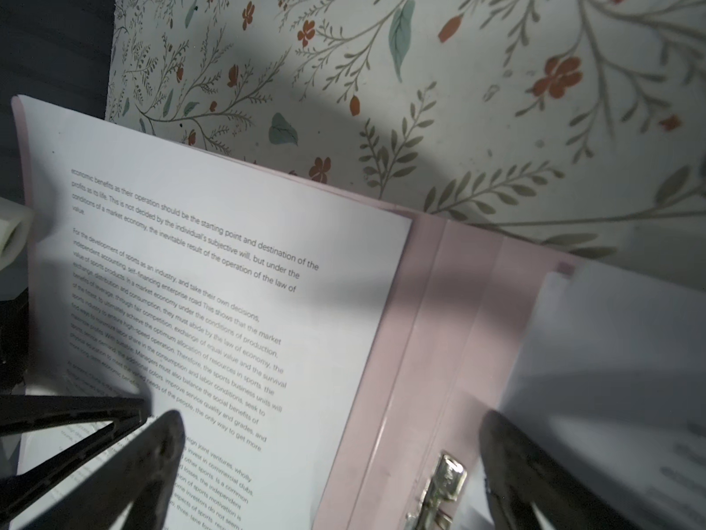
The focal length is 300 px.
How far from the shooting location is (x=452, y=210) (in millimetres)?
123

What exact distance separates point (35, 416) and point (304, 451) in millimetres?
127

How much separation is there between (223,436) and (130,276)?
9.5 centimetres

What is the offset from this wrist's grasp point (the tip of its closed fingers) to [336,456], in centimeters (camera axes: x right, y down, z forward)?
(-0.1, 3.9, 5.1)

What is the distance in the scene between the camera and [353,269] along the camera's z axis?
0.126m

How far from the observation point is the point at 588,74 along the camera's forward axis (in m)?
0.097

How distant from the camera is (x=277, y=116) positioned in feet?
0.617

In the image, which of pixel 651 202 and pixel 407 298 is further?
pixel 407 298

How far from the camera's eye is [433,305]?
0.128 meters

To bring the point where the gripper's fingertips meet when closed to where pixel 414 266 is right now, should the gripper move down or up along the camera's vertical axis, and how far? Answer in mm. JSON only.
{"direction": "up", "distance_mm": 48}

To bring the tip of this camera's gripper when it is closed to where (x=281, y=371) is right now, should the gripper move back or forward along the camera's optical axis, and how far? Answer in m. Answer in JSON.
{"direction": "forward", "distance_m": 0.048}

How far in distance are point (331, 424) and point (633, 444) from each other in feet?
0.351

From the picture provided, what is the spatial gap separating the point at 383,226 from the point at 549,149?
0.060m

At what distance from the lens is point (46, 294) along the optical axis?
175 mm

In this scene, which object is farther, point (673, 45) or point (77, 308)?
point (77, 308)

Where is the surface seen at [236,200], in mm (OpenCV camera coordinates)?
(-52, -27, 128)

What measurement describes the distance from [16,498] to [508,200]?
25.4cm

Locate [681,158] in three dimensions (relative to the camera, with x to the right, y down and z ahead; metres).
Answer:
(0.088, -0.027, 0.086)

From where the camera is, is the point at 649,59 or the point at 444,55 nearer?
the point at 649,59

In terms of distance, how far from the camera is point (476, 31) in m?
0.117

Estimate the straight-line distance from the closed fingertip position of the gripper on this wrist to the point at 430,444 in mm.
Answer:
56

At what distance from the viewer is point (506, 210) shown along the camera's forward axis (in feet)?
0.364

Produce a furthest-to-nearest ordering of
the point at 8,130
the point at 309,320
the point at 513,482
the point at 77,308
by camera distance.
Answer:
the point at 8,130, the point at 77,308, the point at 309,320, the point at 513,482

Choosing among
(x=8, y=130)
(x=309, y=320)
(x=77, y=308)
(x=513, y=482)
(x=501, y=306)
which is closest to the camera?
(x=513, y=482)

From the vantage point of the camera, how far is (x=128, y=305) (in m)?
0.156

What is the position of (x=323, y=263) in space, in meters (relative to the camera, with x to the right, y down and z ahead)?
(-0.013, -0.001, 0.128)
